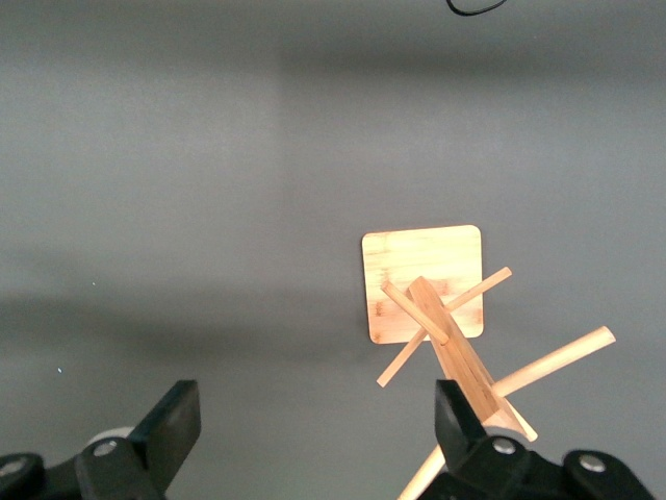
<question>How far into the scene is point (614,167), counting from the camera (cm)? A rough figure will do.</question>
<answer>53</answer>
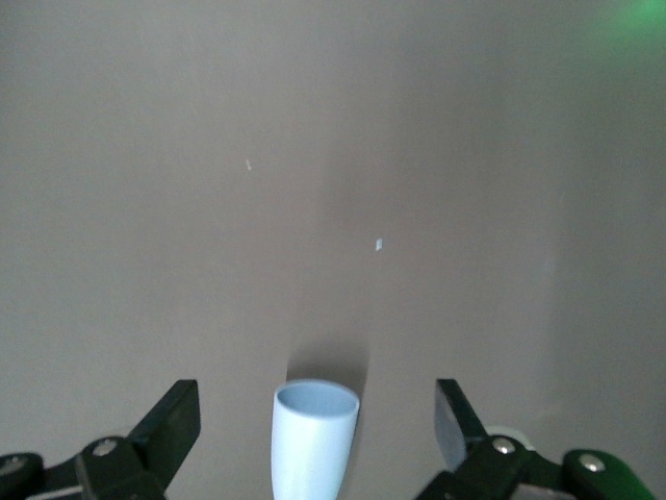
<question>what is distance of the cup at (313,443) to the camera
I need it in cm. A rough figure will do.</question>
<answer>34</answer>
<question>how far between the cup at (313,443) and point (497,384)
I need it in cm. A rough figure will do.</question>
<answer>22</answer>
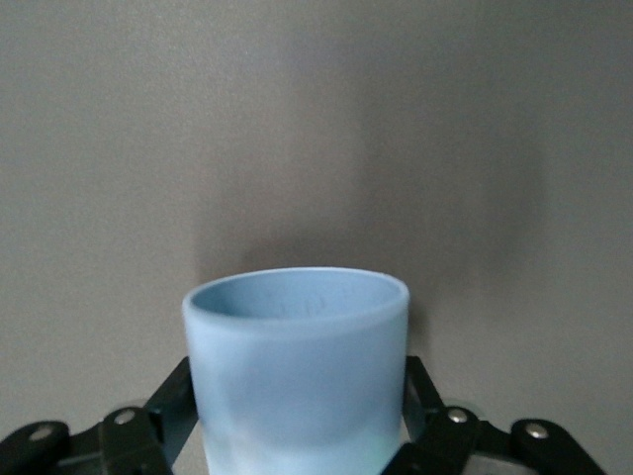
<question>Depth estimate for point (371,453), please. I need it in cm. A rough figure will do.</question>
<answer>12</answer>
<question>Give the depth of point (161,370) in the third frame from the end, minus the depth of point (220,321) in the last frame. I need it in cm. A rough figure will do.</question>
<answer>51</answer>
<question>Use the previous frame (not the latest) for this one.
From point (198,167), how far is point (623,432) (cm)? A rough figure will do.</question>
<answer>55</answer>
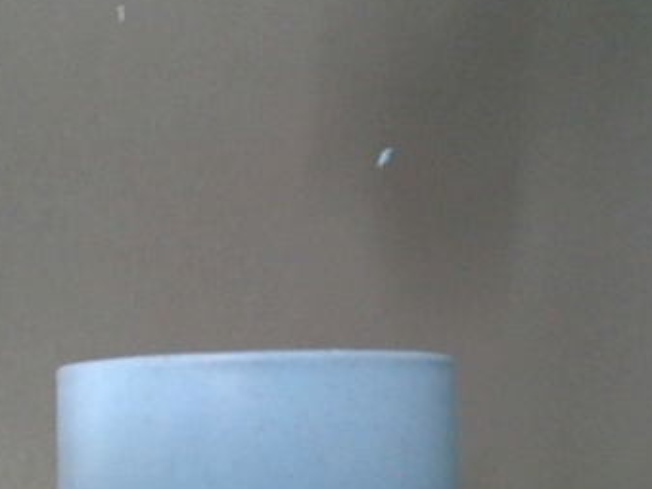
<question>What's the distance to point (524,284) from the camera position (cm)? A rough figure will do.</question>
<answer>41</answer>
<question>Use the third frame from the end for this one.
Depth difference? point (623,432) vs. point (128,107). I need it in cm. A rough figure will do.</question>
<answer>7</answer>
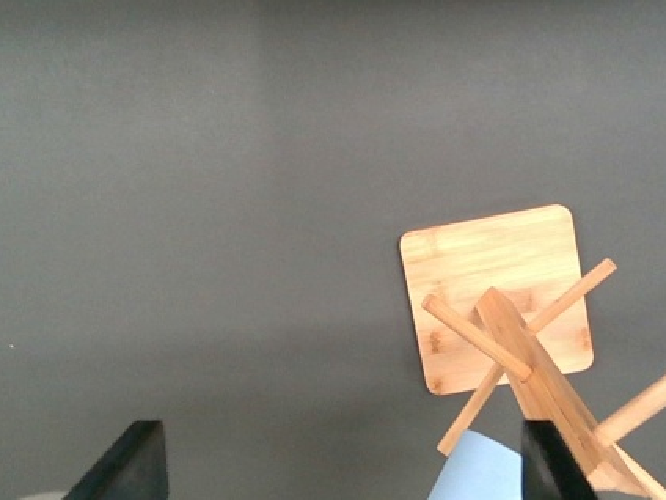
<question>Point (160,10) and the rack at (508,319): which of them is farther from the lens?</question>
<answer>point (160,10)</answer>
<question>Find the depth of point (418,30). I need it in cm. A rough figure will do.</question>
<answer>55</answer>
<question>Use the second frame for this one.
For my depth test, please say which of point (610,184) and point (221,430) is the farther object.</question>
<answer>point (610,184)</answer>
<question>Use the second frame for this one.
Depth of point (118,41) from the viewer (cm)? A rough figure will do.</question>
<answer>39</answer>
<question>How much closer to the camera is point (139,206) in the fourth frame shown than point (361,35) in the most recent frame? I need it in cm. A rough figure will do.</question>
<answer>17</answer>
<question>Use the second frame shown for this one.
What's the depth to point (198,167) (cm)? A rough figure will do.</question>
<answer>40</answer>
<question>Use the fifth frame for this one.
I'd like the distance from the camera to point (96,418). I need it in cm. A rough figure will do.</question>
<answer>64</answer>
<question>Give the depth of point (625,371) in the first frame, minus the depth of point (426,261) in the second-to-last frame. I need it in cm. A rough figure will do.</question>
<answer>18</answer>
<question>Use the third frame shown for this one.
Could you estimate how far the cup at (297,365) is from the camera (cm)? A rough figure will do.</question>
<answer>10</answer>
